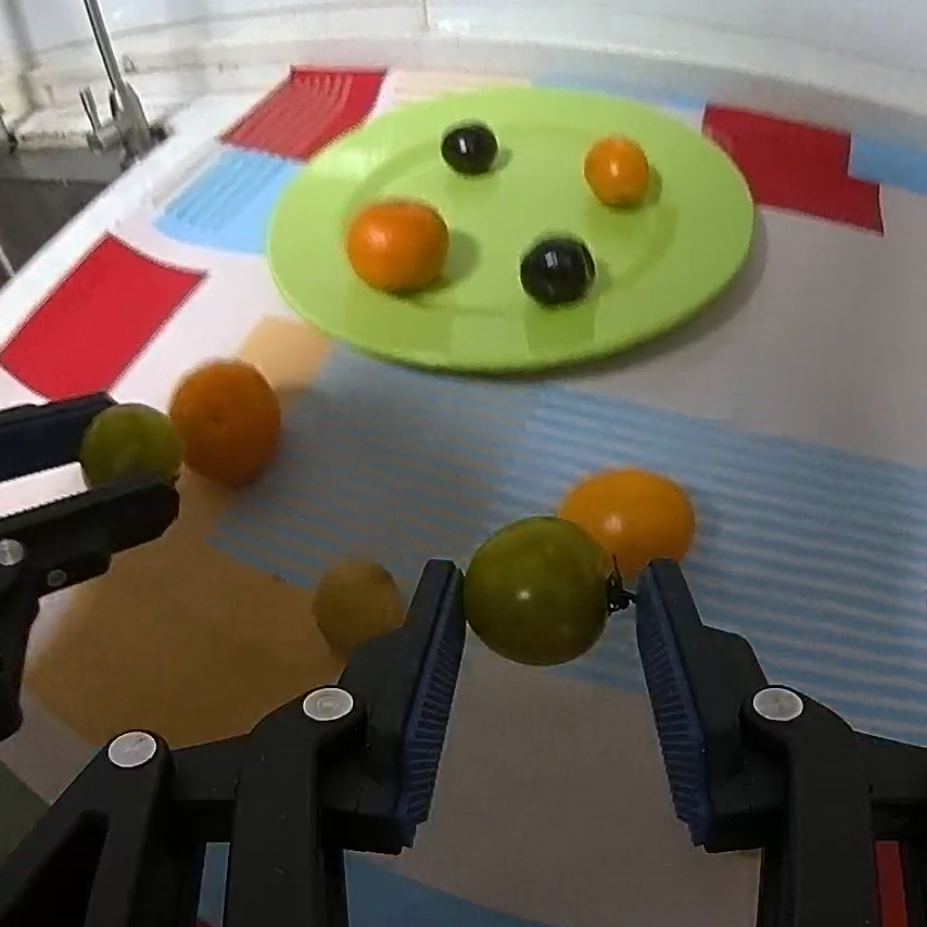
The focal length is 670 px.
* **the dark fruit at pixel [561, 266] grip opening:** 1.1in.
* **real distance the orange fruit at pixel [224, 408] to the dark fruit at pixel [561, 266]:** 5.0in.
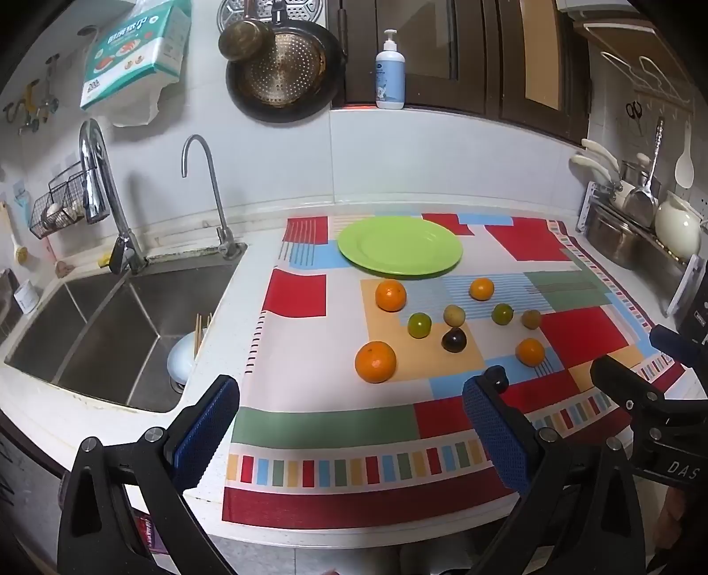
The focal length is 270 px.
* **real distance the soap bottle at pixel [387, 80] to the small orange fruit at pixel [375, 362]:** 20.2in.
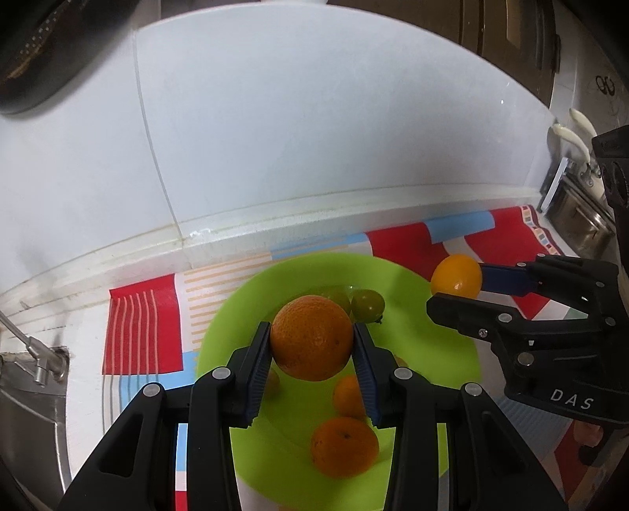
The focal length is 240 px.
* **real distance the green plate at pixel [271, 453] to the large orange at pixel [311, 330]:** 4.0in.
